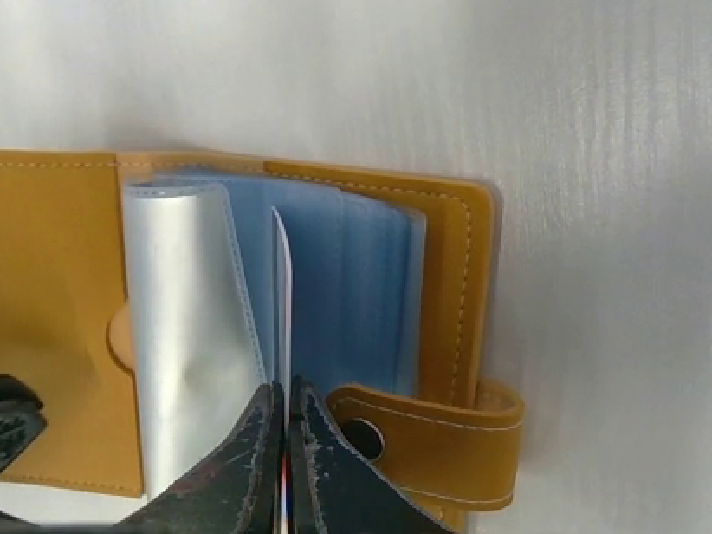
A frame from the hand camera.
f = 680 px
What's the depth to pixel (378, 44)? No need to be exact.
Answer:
6in
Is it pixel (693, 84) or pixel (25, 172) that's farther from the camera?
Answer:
Pixel (25, 172)
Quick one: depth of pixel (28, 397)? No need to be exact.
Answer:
7in
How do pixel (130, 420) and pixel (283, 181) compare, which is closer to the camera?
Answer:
Pixel (283, 181)
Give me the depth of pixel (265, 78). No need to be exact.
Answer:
6in
